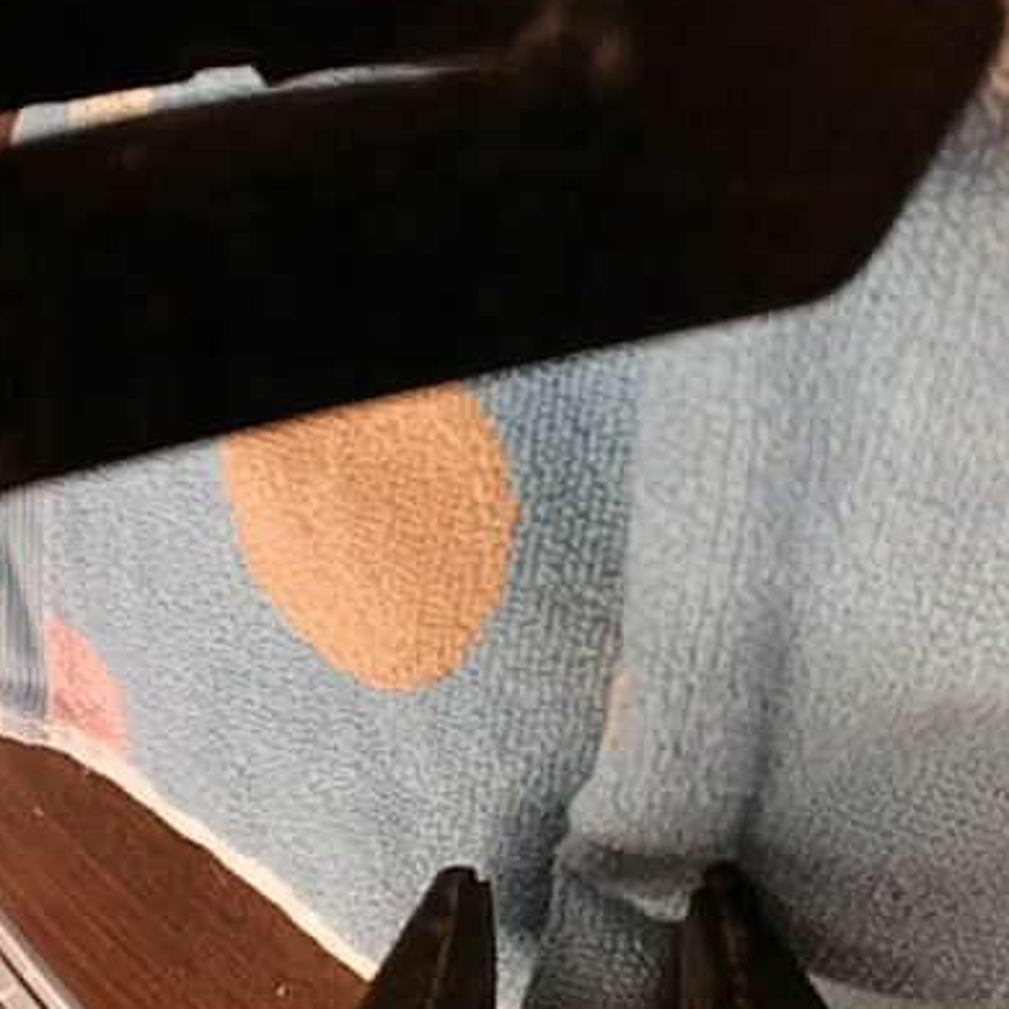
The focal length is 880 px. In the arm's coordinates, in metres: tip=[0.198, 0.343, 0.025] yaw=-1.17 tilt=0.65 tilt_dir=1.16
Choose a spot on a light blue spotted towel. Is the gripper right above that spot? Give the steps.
Light blue spotted towel: at (880, 596)
Going straight down, the gripper lands at: (588, 904)
Error right in the image ≈ 0.034 m
Error up in the image ≈ 0.040 m
Image right, in the arm's axes = (cos(yaw), sin(yaw)) = (cos(-1.17), sin(-1.17)) = (0.390, -0.921)
Image up, in the arm's axes = (-sin(yaw), cos(yaw)) = (0.921, 0.390)
Move = error right × image right + error up × image up = 0.034 × (0.390, -0.921) + 0.040 × (0.921, 0.390) = (0.050, -0.016) m
Target = tip + move = (0.198, 0.343) + (0.050, -0.016) = (0.248, 0.327) m
Length of the move = √(0.050² + (-0.016)²) = 0.052 m
Lined up (within 0.02 m)? 0.052 ≥ 0.02, so no
